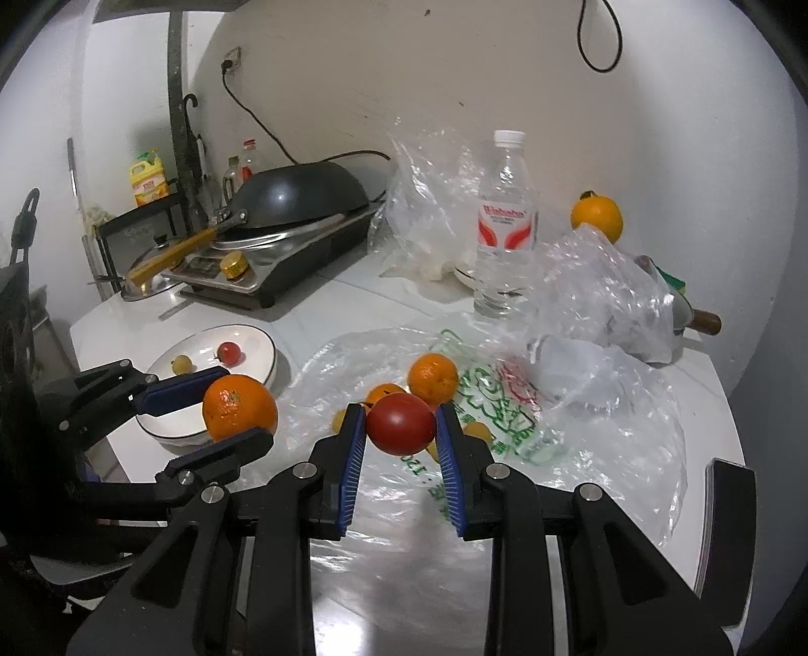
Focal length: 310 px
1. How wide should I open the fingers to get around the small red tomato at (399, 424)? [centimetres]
2.6
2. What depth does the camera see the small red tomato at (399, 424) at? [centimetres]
11.2
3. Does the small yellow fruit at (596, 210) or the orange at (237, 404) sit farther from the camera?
small yellow fruit
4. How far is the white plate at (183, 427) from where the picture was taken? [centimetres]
24.2
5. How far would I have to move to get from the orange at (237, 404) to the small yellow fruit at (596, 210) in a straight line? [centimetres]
52.7
